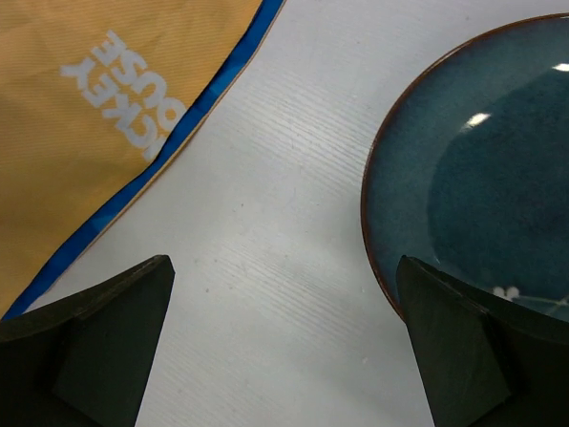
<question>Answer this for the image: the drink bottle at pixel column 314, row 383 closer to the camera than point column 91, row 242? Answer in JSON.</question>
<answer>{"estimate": null}</answer>
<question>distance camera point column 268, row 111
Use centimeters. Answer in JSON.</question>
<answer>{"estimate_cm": 27.5}</answer>
